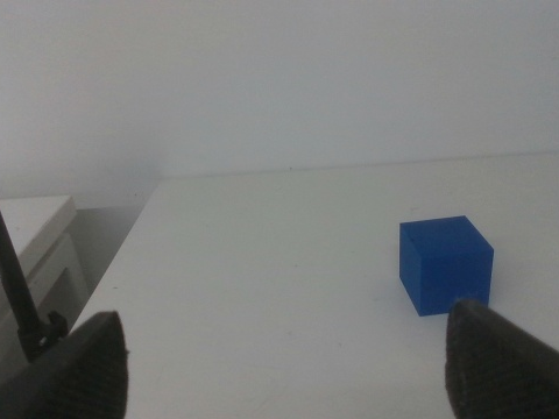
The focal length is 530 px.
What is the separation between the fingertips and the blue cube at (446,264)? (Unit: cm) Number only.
27.0

